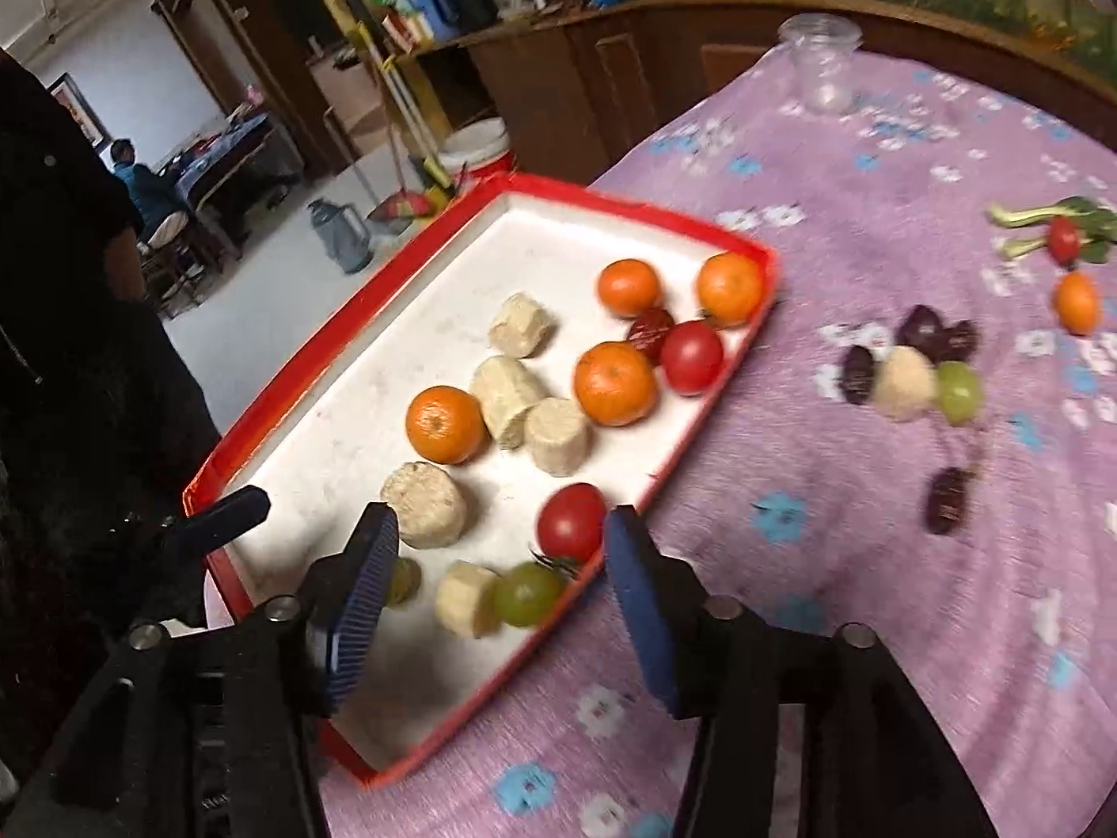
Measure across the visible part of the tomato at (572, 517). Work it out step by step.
Physical span ≈ 2.9 cm
Opposite edges: (560, 558), (584, 483)
Apparent span = sqrt((584 - 560)^2 + (558 - 483)^2) = 79 px
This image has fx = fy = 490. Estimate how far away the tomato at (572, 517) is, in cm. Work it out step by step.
Distance = focal length * physical span / apparent span = 490 * 2.9 / 79 = 18.0 cm
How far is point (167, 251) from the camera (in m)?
2.684
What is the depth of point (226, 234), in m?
3.051
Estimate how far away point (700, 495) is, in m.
0.184
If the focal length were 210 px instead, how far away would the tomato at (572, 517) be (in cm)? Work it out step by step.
Distance = focal length * physical span / apparent span = 210 * 2.9 / 79 = 7.7 cm
